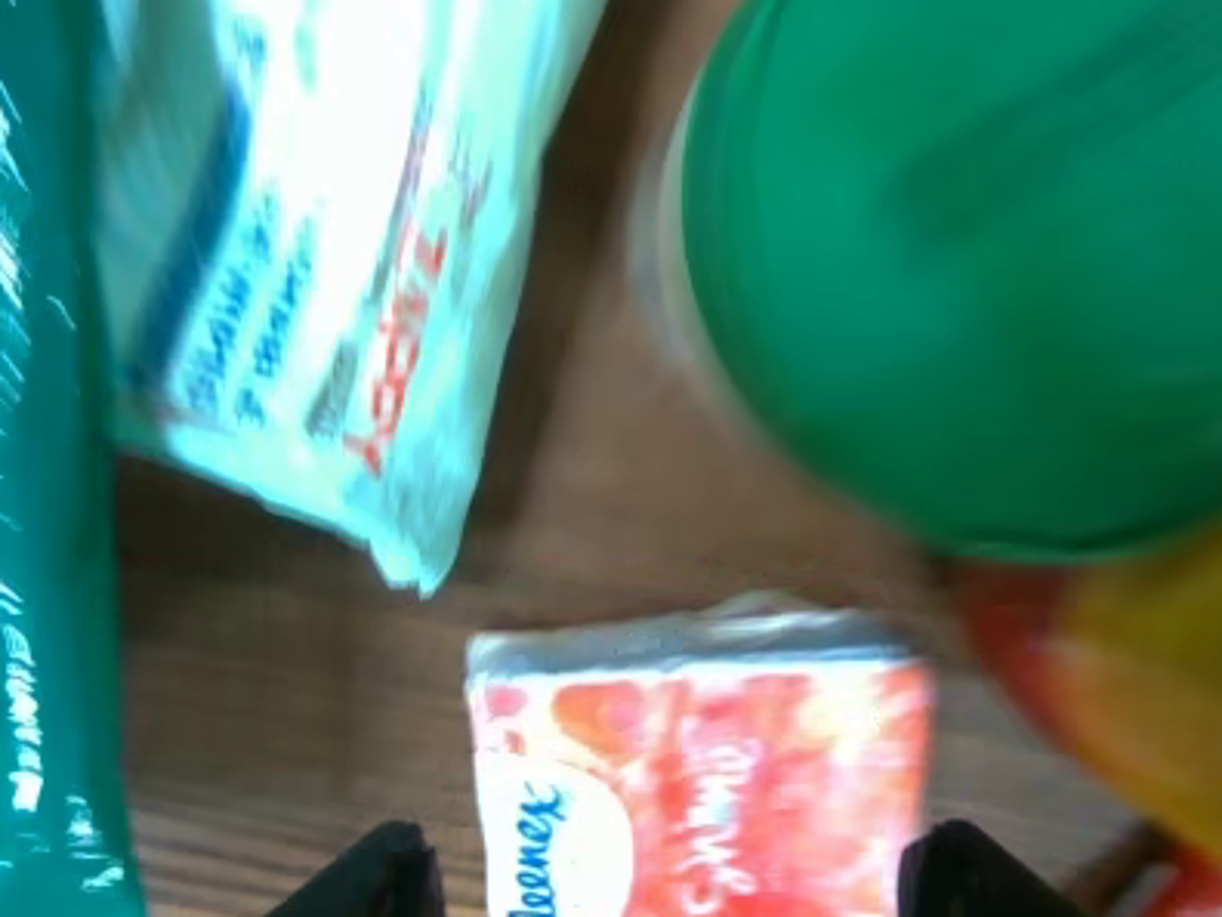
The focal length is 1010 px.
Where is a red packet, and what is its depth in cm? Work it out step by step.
Location: (698, 739)
Edges: (486, 824), (922, 779)
Size in pixels = sqrt((922 - 486)^2 + (824 - 779)^2) = 438 px
Physical size: about 6.7 cm
Depth = focal length * physical size / size in pixels = 1010 * 6.7 / 438 = 15.4 cm
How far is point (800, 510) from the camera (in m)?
0.174
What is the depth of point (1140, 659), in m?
0.131
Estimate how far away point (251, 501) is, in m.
0.162
